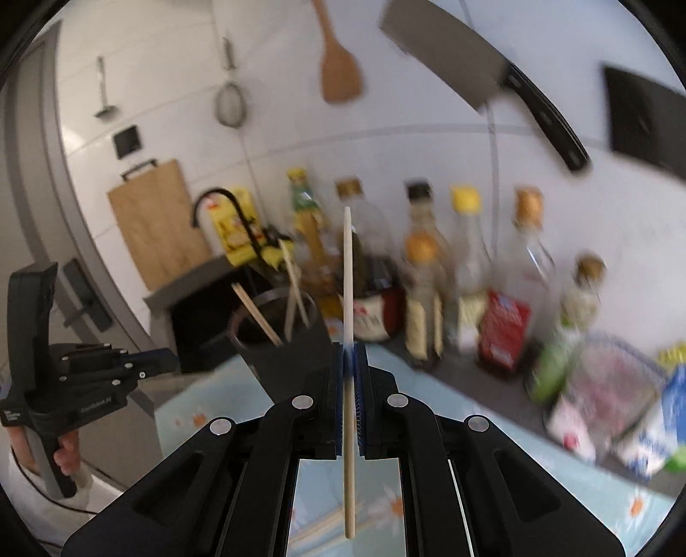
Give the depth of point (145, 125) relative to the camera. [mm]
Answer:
approximately 528 millimetres
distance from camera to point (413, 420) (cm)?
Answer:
approximately 6.9 centimetres
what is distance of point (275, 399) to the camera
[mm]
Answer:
approximately 303 millimetres
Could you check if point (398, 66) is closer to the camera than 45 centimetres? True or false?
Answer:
true
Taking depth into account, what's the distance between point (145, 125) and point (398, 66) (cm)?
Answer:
approximately 76.5 centimetres
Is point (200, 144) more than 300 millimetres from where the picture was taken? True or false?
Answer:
true
